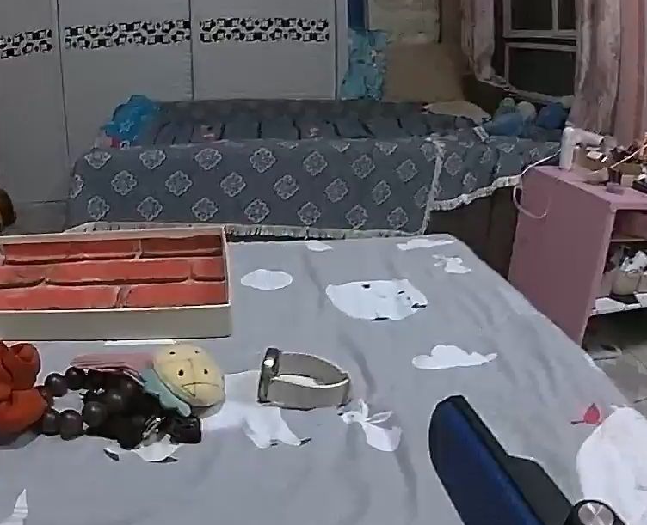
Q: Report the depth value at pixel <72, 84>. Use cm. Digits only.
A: 320.7
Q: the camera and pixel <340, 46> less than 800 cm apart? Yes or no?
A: yes
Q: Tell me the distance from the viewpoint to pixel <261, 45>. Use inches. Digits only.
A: 135.8
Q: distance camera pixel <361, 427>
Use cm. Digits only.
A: 38.8
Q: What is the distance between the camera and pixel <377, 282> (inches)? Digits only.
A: 24.8
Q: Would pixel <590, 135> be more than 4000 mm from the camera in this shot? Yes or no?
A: no
